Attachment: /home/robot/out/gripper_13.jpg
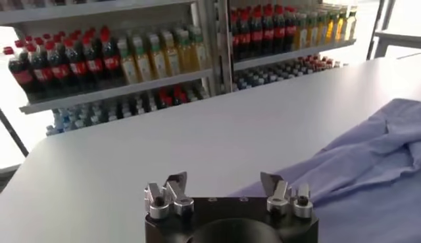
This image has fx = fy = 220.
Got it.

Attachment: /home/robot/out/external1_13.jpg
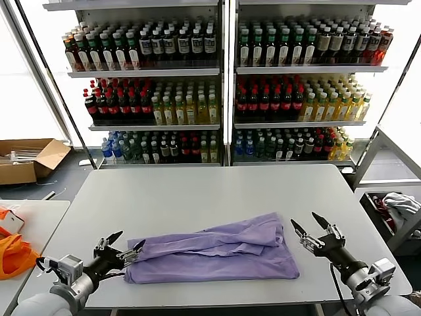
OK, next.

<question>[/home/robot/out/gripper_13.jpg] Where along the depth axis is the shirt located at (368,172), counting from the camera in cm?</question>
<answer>34.1 cm.</answer>
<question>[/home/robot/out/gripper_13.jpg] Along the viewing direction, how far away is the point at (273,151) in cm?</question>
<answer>40.9 cm, roughly.</answer>
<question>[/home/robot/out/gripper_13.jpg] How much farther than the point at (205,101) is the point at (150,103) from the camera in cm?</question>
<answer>The point at (150,103) sits 56.7 cm further back.</answer>
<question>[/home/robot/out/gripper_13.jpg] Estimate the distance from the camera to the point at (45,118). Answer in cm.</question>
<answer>148.4 cm.</answer>
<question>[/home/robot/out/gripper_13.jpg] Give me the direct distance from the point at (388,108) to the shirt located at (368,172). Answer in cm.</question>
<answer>About 22.8 cm apart.</answer>
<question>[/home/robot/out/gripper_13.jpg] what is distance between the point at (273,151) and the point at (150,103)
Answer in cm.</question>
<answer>Around 92.5 cm.</answer>
